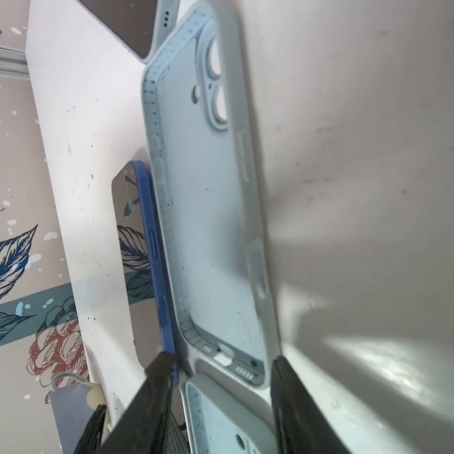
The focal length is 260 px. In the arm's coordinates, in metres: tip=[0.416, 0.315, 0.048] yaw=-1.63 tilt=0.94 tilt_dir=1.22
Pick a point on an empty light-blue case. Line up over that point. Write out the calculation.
Empty light-blue case: at (210, 235)
Spot straight below the gripper: (264, 340)
Gap right in the image ≈ -0.040 m
Gap up in the image ≈ 0.034 m
Image right, in the arm's axes = (cos(yaw), sin(yaw)) = (cos(-1.63), sin(-1.63)) = (-0.059, -0.998)
Image up, in the arm's axes = (-sin(yaw), cos(yaw)) = (0.998, -0.059)
Move = gap right × image right + gap up × image up = -0.040 × (-0.059, -0.998) + 0.034 × (0.998, -0.059) = (0.036, 0.038) m
Target = tip + move = (0.416, 0.315) + (0.036, 0.038) = (0.452, 0.353) m
Length of the move = √(0.036² + 0.038²) = 0.052 m
Lined up before the move (within 0.02 m)? 0.052 ≥ 0.02, so no
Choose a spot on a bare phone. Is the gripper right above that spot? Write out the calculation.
Bare phone: at (150, 252)
Spot straight below the gripper: (264, 340)
Gap right in the image ≈ -0.089 m
Gap up in the image ≈ 0.015 m
Image right, in the arm's axes = (cos(yaw), sin(yaw)) = (cos(-1.63), sin(-1.63)) = (-0.059, -0.998)
Image up, in the arm's axes = (-sin(yaw), cos(yaw)) = (0.998, -0.059)
Move = gap right × image right + gap up × image up = -0.089 × (-0.059, -0.998) + 0.015 × (0.998, -0.059) = (0.020, 0.088) m
Target = tip + move = (0.416, 0.315) + (0.020, 0.088) = (0.436, 0.403) m
Length of the move = √(0.020² + 0.088²) = 0.090 m
Lined up (within 0.02 m)? 0.090 ≥ 0.02, so no
